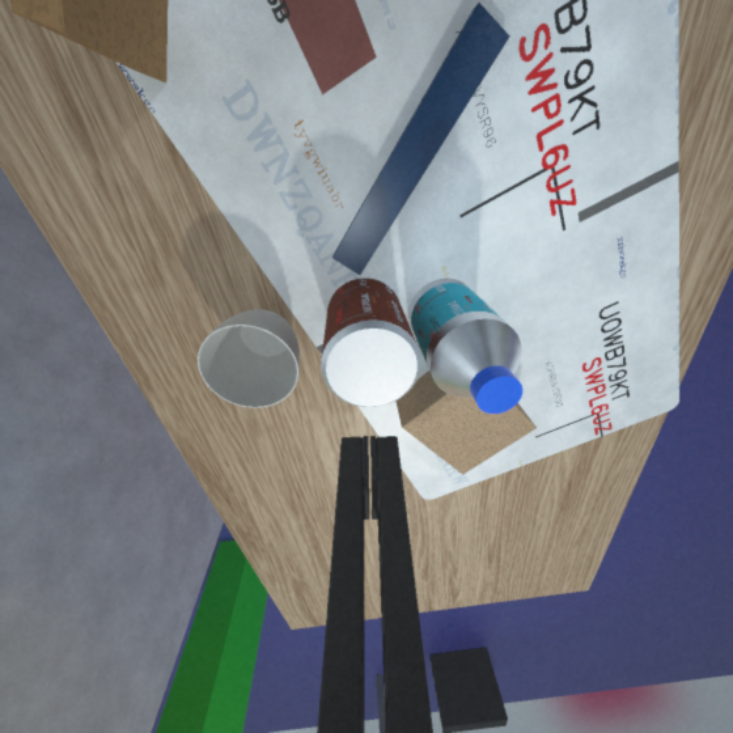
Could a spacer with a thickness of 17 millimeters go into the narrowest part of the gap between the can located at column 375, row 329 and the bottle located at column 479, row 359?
no
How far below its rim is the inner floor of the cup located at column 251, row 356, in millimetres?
68
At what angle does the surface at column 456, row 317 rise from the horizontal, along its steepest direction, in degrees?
90
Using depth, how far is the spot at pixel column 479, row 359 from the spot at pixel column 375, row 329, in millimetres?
74
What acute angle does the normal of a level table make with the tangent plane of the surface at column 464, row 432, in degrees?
90
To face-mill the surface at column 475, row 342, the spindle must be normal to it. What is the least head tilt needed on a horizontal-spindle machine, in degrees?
37
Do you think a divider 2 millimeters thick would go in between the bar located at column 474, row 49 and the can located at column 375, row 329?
yes
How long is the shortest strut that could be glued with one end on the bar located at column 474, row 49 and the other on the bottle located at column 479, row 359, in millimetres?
59
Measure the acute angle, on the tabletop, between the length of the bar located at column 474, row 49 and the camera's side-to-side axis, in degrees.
57
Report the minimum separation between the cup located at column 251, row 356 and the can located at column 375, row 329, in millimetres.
25
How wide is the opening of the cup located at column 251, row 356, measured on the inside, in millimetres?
80
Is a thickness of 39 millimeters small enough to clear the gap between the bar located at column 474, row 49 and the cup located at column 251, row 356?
yes
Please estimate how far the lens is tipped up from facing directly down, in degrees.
31
